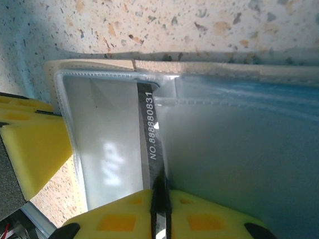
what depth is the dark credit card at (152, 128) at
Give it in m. 0.082 m
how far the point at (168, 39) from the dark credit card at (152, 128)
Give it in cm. 3.2 cm
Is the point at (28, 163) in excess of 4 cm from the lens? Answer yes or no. Yes
